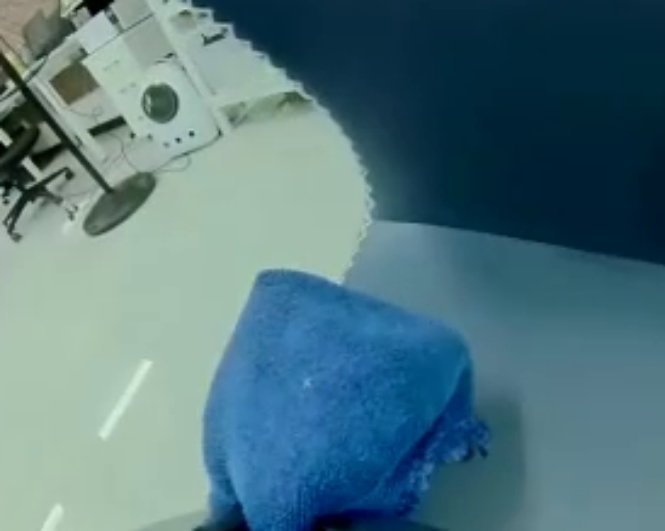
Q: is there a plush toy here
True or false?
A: false
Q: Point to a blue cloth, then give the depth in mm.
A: (336, 410), 98 mm
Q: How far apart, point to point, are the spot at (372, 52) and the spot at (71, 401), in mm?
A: about 1116 mm
